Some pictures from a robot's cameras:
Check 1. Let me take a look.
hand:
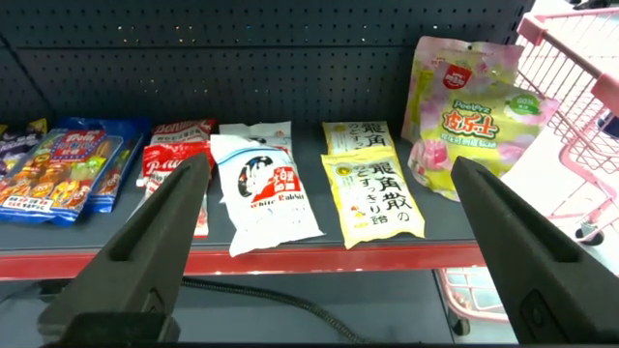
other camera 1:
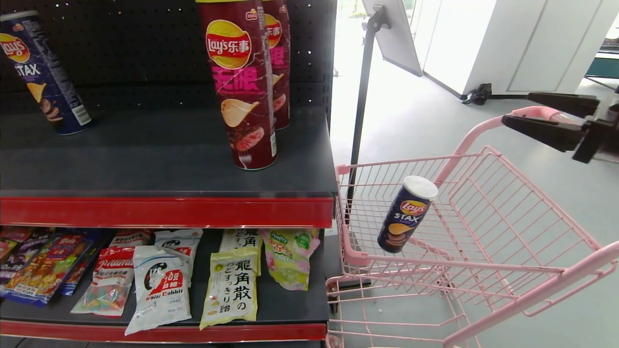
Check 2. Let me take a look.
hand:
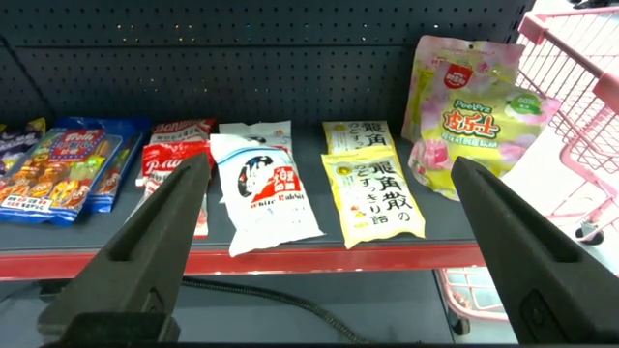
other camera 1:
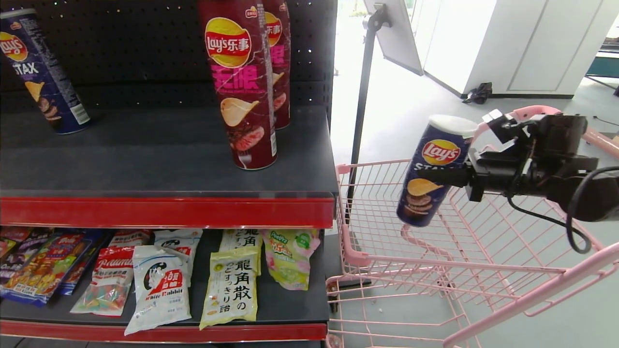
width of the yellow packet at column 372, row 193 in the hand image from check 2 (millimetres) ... 117
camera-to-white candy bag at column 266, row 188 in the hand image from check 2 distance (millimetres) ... 458
